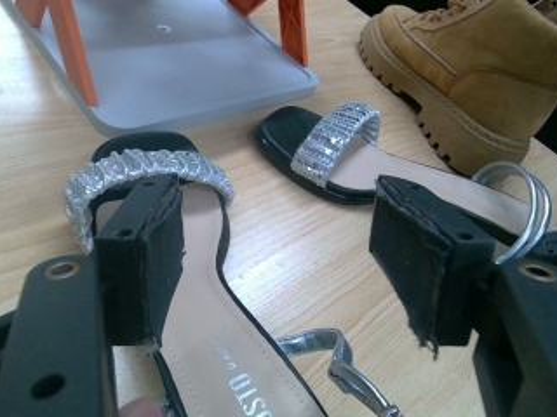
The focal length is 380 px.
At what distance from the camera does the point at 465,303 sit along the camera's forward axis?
8.1 cm

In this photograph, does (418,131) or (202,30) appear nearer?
(202,30)

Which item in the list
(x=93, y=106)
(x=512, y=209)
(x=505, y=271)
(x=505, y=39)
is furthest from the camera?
(x=505, y=39)

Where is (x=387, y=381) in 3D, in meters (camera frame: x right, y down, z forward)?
(0.063, 0.101, 0.223)

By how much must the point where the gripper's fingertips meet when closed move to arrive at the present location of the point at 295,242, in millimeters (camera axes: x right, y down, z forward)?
(9, 22, 154)

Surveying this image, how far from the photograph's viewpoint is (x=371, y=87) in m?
0.463

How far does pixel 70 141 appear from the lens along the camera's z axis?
0.826ft

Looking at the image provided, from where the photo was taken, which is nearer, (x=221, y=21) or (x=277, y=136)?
(x=277, y=136)

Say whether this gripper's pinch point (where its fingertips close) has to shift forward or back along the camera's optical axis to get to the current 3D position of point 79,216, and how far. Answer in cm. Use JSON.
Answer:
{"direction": "forward", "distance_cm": 7.1}

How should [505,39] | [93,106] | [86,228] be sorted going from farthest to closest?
[505,39] > [93,106] > [86,228]

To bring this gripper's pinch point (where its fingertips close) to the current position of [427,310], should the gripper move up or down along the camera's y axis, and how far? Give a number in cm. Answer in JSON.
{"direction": "down", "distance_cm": 2.0}

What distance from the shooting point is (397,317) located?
25.5 cm

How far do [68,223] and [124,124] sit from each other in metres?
0.087

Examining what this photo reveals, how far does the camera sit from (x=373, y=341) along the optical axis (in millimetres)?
237

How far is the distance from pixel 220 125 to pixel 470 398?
0.263 metres

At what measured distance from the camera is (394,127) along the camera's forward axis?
41.9cm

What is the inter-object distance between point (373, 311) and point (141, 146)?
0.190 metres

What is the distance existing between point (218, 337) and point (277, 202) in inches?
5.45

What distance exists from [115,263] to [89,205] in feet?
0.454

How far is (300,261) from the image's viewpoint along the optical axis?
256 millimetres

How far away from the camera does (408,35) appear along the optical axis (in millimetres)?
438

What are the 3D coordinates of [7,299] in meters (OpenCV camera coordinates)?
(-0.134, 0.045, 0.177)

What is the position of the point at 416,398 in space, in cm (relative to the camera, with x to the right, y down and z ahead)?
(7.9, 11.0, 22.2)

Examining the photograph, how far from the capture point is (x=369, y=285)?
0.867 ft

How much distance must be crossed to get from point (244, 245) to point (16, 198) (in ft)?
0.460

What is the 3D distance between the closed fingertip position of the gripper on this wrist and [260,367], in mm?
78

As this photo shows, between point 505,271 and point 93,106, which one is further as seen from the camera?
point 93,106
